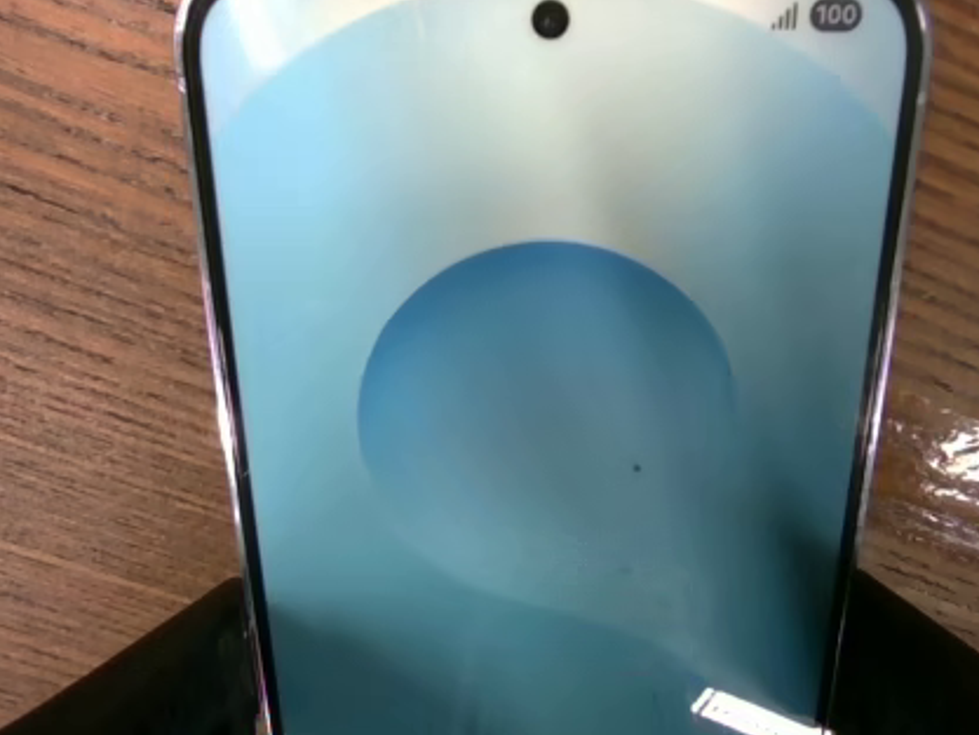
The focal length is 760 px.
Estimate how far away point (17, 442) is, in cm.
9.2
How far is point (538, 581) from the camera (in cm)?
8.1
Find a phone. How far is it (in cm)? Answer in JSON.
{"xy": [552, 158], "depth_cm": 6.7}
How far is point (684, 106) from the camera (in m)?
0.065
